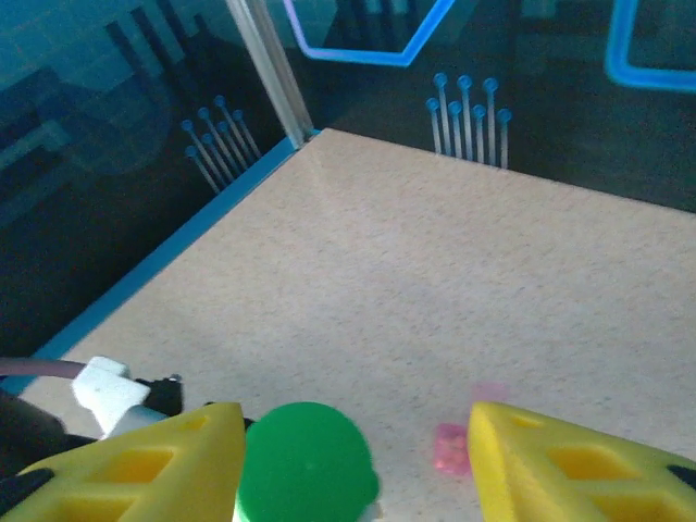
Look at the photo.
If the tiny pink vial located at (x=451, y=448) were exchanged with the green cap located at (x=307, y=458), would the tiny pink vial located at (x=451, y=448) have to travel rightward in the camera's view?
no
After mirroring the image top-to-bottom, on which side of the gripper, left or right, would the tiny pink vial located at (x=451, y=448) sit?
right
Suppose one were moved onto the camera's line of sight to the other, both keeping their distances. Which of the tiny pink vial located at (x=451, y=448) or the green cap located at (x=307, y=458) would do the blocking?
the green cap
